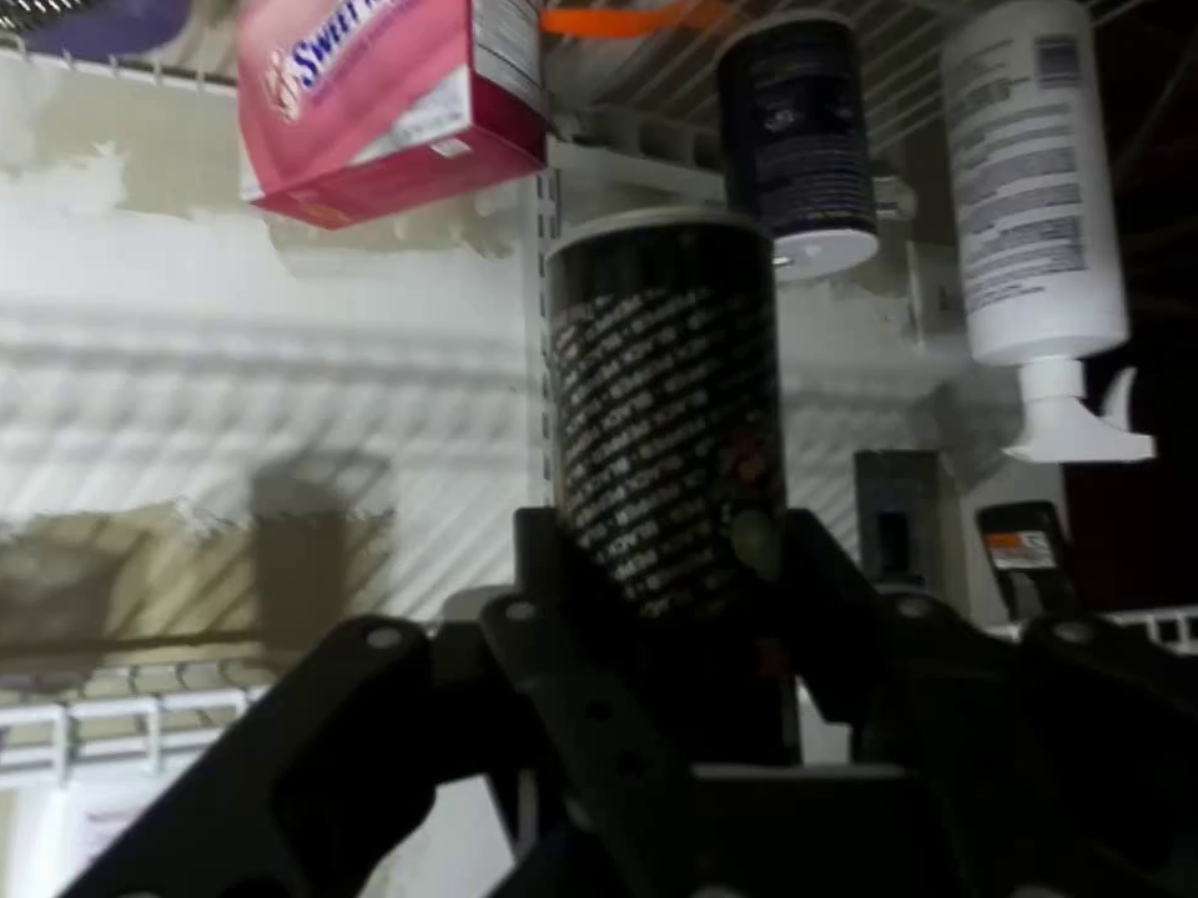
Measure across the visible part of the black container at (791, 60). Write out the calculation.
Physical size: about 8.1 cm
Opposite edges: (725, 154), (866, 137)
Size in pixels = sqrt((866 - 725)^2 + (154 - 137)^2) = 142 px
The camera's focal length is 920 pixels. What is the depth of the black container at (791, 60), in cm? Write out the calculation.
Depth = focal length * physical size / size in pixels = 920 * 8.1 / 142 = 52.5 cm
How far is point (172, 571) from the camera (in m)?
0.573
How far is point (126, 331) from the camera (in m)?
0.581
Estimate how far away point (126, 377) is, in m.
0.578
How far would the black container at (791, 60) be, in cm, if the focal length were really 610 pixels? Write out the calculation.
Depth = focal length * physical size / size in pixels = 610 * 8.1 / 142 = 34.8 cm
